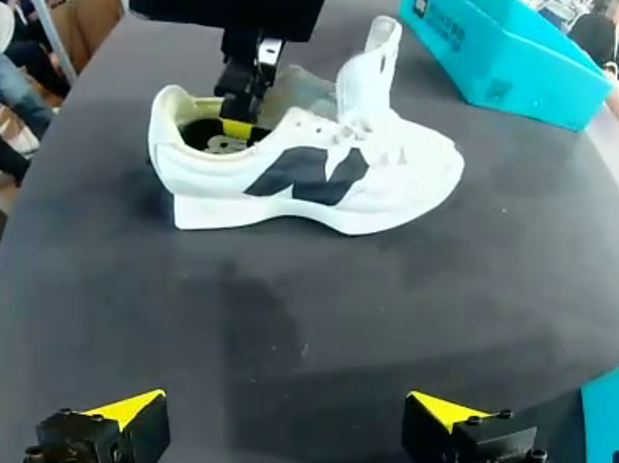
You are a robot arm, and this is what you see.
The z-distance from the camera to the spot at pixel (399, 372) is 23.9 cm.
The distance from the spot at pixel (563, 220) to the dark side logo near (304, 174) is 35.3 cm.
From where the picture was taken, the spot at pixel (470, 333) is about 25.9 cm away.
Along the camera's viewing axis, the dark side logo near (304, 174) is 25.0 cm out.
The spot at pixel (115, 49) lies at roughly 50.5 cm from the camera.
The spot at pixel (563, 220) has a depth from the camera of 34.4 cm.
